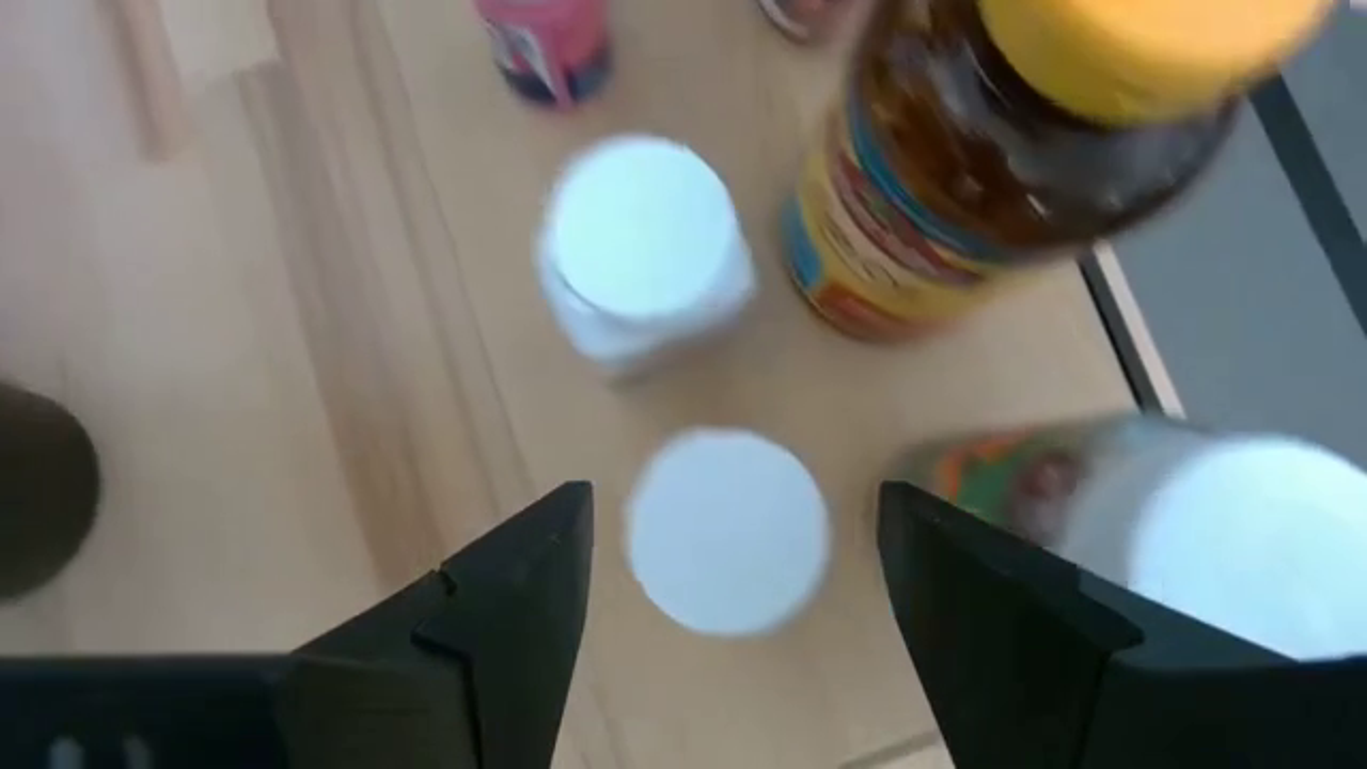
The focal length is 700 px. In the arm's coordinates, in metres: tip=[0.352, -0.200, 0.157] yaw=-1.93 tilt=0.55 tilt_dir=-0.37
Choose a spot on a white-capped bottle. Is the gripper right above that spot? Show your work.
White-capped bottle: pixel (725, 530)
Where the gripper would land: (723, 509)
Error right in the picture ≈ 0.000 m
Error up in the picture ≈ -0.005 m
Picture right, in the arm's axes = (cos(yaw), sin(yaw)) = (cos(-1.93), sin(-1.93)) = (-0.352, -0.936)
Picture up, in the arm's axes = (-sin(yaw), cos(yaw)) = (0.936, -0.352)
Move = error right · picture right + error up · picture up = 0.000 · (-0.352, -0.936) + (-0.005) · (0.936, -0.352) = (-0.005, 0.002) m
Target = tip + move = (0.352, -0.200) + (-0.005, 0.002) = (0.347, -0.198) m
Distance to move = √((-0.005)² + 0.002²) = 0.005 m
Lined up (within 0.02 m)? 0.005 < 0.02, so yes
